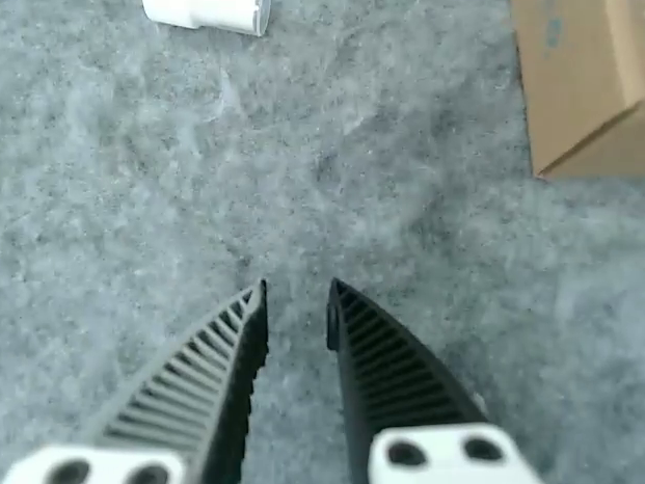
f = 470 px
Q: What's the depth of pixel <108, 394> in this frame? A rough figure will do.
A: Depth: 0.14 metres.
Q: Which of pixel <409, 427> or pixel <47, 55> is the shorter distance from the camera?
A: Pretty sure it's pixel <409, 427>.
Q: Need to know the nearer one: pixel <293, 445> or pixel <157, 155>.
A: It looks like pixel <293, 445> is nearer.
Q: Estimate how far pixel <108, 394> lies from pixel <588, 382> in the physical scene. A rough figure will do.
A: About 0.14 metres.
